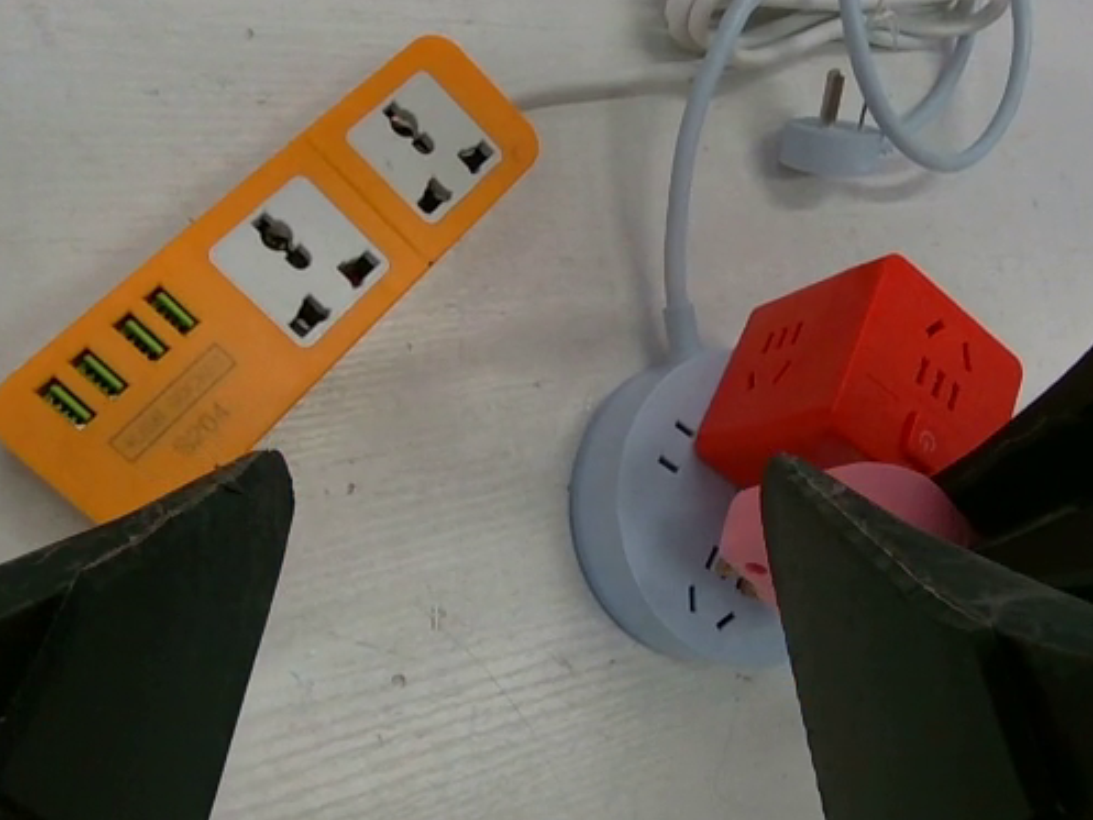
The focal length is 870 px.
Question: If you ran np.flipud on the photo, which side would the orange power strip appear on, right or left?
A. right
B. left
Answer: B. left

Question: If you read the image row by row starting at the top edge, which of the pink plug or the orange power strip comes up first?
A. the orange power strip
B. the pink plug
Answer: A. the orange power strip

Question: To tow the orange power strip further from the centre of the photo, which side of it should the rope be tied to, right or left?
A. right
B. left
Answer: B. left

